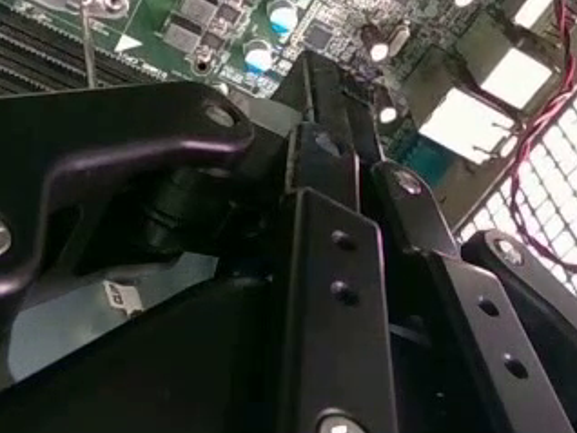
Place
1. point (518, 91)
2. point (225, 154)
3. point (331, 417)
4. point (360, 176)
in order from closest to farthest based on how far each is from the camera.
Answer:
point (331, 417) → point (225, 154) → point (360, 176) → point (518, 91)

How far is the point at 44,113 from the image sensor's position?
0.091 meters

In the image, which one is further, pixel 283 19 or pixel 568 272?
pixel 283 19

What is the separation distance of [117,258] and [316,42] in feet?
0.425

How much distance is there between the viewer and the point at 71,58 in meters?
0.212

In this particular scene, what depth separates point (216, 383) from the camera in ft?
0.248

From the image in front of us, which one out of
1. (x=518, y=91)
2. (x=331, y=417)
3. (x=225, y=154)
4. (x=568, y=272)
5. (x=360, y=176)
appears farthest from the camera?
(x=518, y=91)

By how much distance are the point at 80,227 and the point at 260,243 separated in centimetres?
2.5

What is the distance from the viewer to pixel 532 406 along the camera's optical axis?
0.081 meters

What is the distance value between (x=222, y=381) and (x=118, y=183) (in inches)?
1.32

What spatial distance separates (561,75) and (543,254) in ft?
0.175

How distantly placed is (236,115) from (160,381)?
0.051 m

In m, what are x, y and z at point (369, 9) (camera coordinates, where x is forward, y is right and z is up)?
(0.210, 0.024, 0.062)

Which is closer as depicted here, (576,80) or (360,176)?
(360,176)

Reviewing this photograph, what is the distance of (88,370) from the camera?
0.071m

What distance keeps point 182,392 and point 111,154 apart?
0.110 feet

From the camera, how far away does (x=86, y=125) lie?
0.092m

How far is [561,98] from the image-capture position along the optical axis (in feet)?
0.626

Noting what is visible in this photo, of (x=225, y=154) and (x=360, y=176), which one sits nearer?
(x=225, y=154)

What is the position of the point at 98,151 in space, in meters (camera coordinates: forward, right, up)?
(0.090, -0.024, 0.008)

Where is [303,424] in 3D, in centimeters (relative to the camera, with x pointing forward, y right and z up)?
(6.6, 0.1, -1.8)

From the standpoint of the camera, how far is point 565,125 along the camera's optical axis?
0.189m

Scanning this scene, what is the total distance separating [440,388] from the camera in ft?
0.289
